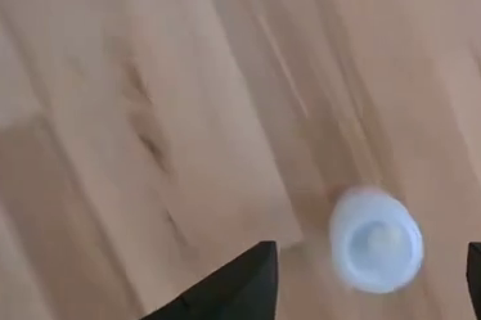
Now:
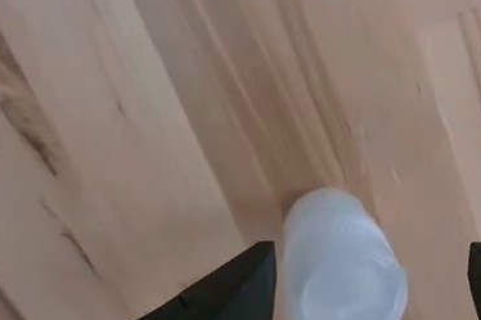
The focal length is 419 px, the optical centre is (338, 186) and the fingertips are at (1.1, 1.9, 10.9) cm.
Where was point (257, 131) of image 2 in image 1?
[314, 138]
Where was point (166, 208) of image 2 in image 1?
[242, 198]
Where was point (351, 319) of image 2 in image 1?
[380, 269]
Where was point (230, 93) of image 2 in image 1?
[295, 110]
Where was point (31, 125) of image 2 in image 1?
[151, 135]
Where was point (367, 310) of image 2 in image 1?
[392, 266]
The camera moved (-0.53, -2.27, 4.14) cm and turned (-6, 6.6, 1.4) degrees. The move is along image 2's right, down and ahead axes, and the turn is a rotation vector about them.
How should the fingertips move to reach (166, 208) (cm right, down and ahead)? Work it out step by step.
In image 1: (242, 198)
Lens distortion: small
With the camera's turn undone = (242, 198) rotated by (6, -6.6, -1.4) degrees = (189, 157)
Disparity in y = 157 - 208 = -51 px
Pixels from centre = 157 - 186 = -29 px
Depth = (focal length × move down - pixels from centre × move ahead) / disparity = (419 × (-2.27) - (-29) × 4.14) / (-51) = (-951.13 - (-120.06)) / (-51) = -831.07 / (-51) = 16.3 cm
Right of the camera = (x - centre x) × depth / focal length = (166 - 338) × 16.3 / 419 = -6.7 cm
Down from the camera = (y - centre y) × depth / focal length = (208 - 186) × 16.3 / 419 = 0.9 cm
Offset = (right, down, depth) - fingertips = (-6.7, 0.9, 16.3) - (1.1, 1.9, 10.9) = (-7.8, -1.0, 5.4) cm
Between the fingers? no
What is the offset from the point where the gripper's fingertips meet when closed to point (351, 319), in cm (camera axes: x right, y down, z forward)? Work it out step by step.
In image 1: (380, 269)
Lens distortion: small
With the camera's turn undone = (380, 269) rotated by (6, -6.6, -1.4) degrees = (333, 223)
Disparity in y = 223 - 319 = -96 px
Pixels from centre = 223 - 186 = 37 px
Depth = (focal length × move down - pixels from centre × move ahead) / disparity = (419 × (-2.27) - 37 × 4.14) / (-96) = (-951.13 - 153.18) / (-96) = -1104.31 / (-96) = 11.5 cm
Right of the camera = (x - centre x) × depth / focal length = (351 - 338) × 11.5 / 419 = 0.4 cm
Down from the camera = (y - centre y) × depth / focal length = (319 - 186) × 11.5 / 419 = 3.7 cm
Offset = (right, down, depth) - fingertips = (0.4, 3.7, 11.5) - (1.1, 1.9, 10.9) = (-0.7, 1.8, 0.6) cm
Between the fingers? no
